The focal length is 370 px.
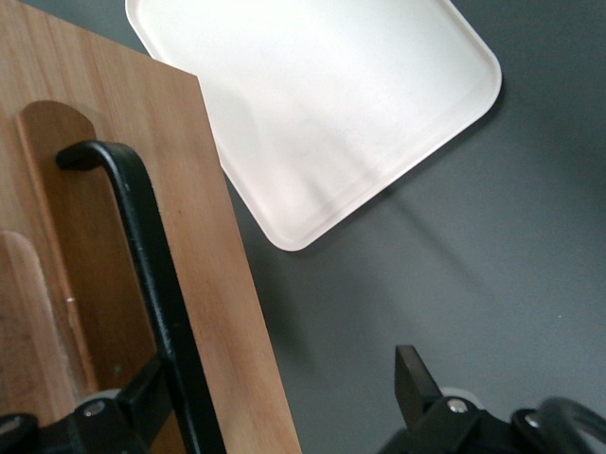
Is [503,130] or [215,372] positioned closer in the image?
[215,372]

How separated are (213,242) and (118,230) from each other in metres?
0.057

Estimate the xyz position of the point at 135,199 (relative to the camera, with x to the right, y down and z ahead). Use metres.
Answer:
(-0.059, -0.010, 0.126)

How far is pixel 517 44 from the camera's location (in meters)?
0.300

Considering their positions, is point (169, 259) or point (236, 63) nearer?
point (169, 259)

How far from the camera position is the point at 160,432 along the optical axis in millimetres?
138

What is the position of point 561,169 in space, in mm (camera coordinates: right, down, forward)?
(209, -48, 298)

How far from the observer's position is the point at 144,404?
110mm

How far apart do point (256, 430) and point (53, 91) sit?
184mm

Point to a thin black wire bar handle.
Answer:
[151,275]

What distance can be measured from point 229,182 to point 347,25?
8.14 inches

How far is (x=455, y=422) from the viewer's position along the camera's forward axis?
0.088 m

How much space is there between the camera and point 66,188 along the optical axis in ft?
0.452

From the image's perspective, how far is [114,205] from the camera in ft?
0.503

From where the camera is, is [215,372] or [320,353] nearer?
[215,372]

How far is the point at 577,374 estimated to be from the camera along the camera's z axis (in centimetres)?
31.1

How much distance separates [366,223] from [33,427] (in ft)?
1.017

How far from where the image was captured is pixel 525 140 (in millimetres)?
305
